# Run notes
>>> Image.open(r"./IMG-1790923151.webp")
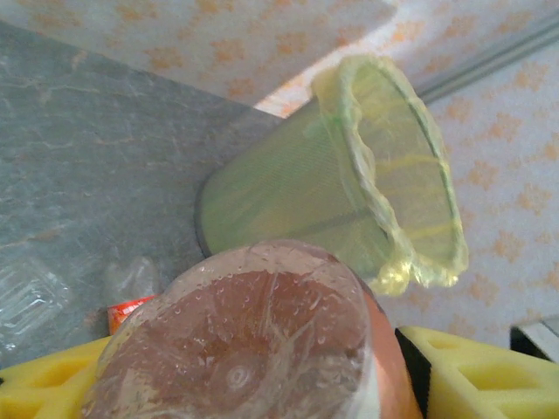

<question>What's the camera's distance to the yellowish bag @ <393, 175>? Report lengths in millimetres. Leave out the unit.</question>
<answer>518</answer>
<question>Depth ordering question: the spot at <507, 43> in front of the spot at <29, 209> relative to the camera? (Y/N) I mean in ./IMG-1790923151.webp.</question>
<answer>N</answer>
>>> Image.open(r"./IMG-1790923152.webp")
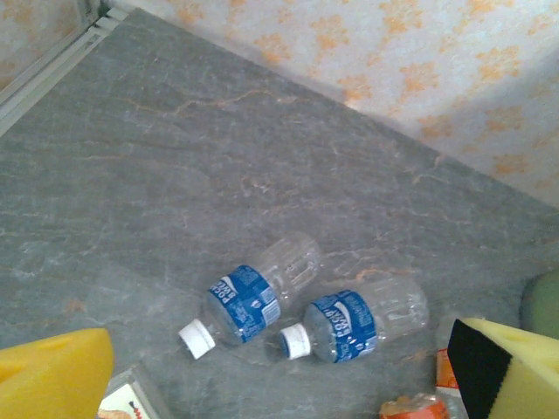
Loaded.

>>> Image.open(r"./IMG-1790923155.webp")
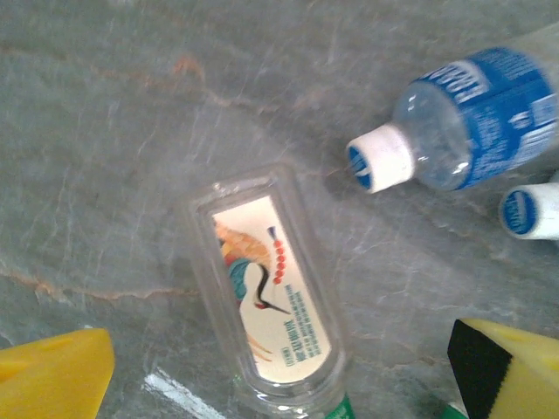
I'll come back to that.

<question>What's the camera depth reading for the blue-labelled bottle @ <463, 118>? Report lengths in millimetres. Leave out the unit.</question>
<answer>153</answer>
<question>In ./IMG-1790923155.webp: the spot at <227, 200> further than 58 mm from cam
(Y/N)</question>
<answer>Y</answer>
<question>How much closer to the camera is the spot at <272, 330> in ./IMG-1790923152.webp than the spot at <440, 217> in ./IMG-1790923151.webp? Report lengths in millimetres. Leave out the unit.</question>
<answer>88</answer>
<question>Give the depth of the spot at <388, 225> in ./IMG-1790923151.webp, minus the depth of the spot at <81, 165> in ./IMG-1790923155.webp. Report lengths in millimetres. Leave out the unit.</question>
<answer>95</answer>
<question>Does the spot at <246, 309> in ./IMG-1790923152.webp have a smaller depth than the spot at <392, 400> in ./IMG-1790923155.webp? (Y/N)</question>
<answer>N</answer>
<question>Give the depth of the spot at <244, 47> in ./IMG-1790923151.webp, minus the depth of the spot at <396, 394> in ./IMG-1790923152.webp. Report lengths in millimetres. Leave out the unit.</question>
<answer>133</answer>
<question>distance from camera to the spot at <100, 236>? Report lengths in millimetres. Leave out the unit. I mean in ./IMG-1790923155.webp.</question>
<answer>194</answer>
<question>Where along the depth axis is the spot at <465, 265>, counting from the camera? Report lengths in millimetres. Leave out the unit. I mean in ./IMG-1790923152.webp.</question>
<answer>485</answer>
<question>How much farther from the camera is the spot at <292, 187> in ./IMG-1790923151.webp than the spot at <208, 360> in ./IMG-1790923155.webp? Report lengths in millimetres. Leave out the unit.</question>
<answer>159</answer>
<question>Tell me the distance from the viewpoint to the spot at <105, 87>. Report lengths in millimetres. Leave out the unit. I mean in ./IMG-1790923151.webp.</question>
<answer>455</answer>
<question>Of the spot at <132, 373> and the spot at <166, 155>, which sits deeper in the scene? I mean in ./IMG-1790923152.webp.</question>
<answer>spot at <166, 155></answer>
